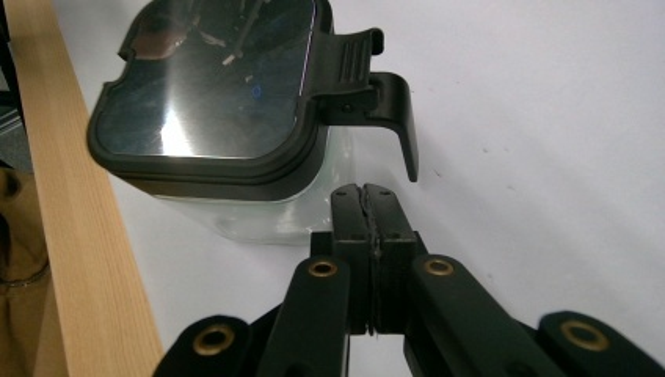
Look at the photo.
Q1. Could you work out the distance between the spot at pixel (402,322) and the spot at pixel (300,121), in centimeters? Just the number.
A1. 5.8

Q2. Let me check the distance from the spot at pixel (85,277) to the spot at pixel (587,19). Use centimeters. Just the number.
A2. 32.3

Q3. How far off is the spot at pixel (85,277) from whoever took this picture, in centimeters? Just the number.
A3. 18.8

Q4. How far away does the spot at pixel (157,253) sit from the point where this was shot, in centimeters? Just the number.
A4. 18.5

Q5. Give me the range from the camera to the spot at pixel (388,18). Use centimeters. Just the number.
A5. 22.2

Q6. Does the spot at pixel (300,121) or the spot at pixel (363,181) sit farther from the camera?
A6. spot at pixel (363,181)

